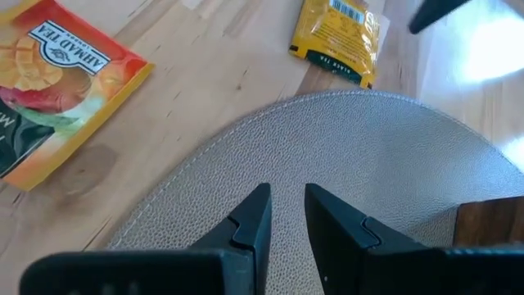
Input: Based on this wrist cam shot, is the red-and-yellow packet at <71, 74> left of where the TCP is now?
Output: yep
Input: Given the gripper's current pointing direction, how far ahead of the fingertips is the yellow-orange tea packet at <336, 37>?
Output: 0.103m
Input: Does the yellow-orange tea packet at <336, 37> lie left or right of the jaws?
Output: right
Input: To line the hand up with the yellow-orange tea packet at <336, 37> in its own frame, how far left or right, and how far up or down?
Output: 0.038m to the right, 0.063m up
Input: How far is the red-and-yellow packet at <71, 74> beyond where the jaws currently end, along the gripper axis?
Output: 0.026m
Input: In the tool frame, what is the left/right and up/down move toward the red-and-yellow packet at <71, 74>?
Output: 0.098m to the left, 0.045m up
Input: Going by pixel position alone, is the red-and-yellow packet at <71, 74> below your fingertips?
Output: nope
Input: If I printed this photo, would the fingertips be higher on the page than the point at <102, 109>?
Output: nope
